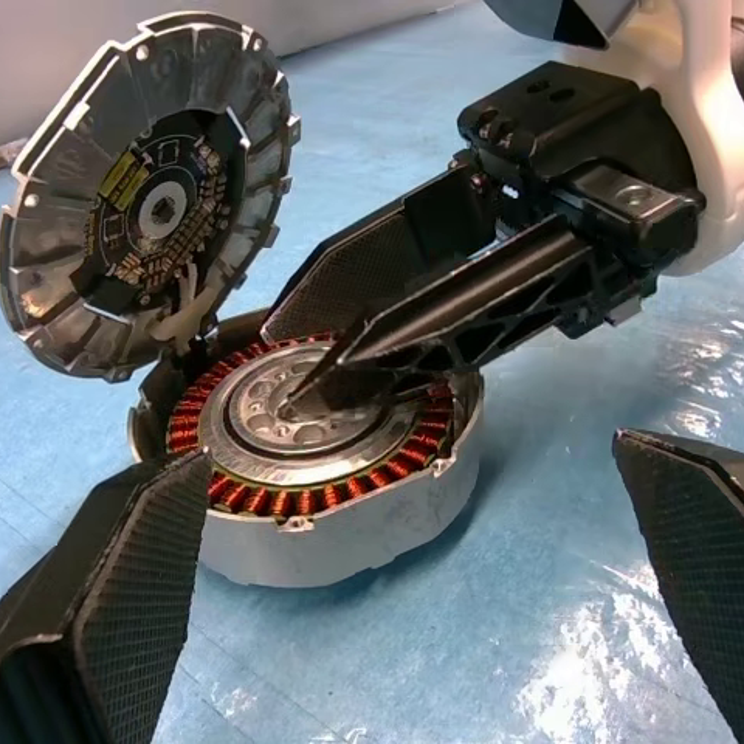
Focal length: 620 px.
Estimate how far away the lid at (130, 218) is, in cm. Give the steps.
Actual size: about 8.7 cm
Edges: (34, 352), (261, 38)
Size in pixels = sqrt((261 - 34)^2 + (352 - 38)^2) = 387 px
Distance from the camera = focal length * actual size / size in pixels = 620 * 8.7 / 387 = 13.9 cm
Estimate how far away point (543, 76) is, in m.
0.150
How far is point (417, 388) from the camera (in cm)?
15.3
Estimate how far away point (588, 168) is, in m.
0.134
